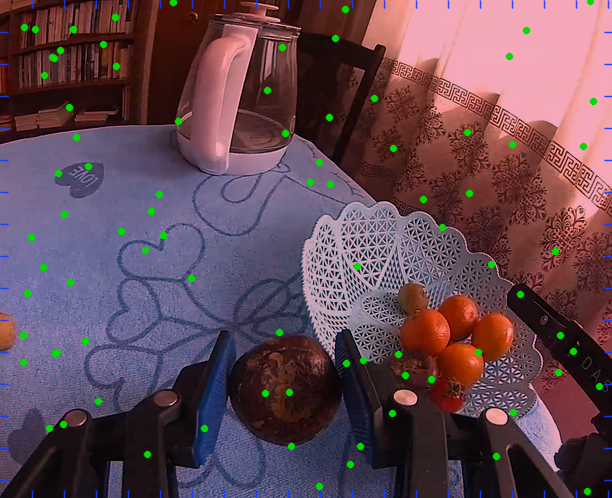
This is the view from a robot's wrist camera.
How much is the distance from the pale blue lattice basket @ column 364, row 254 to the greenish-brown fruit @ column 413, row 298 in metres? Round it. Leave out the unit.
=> 0.06
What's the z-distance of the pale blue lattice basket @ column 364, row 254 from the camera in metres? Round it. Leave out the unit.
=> 0.28
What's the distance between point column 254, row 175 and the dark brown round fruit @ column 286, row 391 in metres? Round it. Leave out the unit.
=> 0.31
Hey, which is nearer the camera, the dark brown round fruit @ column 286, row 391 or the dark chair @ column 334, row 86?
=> dark brown round fruit
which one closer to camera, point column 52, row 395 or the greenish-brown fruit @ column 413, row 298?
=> point column 52, row 395
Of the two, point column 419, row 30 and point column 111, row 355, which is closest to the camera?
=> point column 111, row 355
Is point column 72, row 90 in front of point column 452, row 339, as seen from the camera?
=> No
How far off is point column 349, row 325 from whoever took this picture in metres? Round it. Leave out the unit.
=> 0.24
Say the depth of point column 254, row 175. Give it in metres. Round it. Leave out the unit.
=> 0.37
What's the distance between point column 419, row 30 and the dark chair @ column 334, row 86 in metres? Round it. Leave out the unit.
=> 0.42
